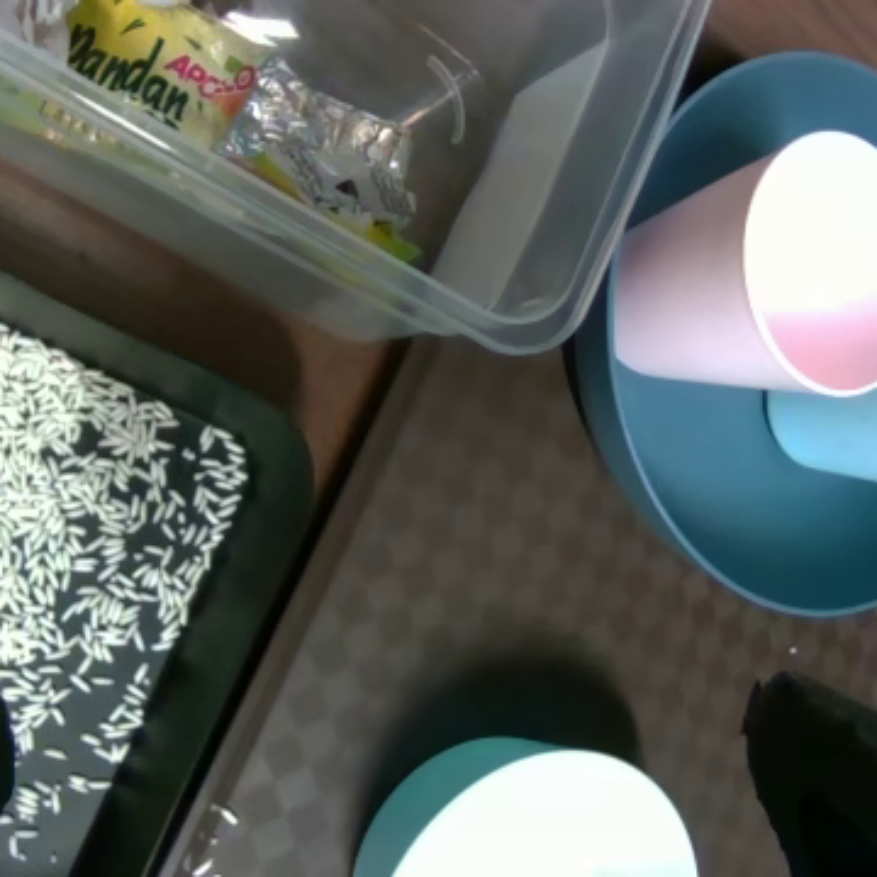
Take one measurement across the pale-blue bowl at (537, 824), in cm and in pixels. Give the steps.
Actual size: about 9.4 cm
Edge pixels: (383, 806), (673, 806)
Apparent size = 673 - 383 = 290 px
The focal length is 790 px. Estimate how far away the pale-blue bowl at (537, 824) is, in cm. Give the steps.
Depth = focal length * actual size / apparent size = 790 * 9.4 / 290 = 25.6 cm
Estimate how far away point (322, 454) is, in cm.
26.6
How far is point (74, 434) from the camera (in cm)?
23.6
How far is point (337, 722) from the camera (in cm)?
26.6
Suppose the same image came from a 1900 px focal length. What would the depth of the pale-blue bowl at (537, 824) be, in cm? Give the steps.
Depth = focal length * actual size / apparent size = 1900 * 9.4 / 290 = 61.6 cm
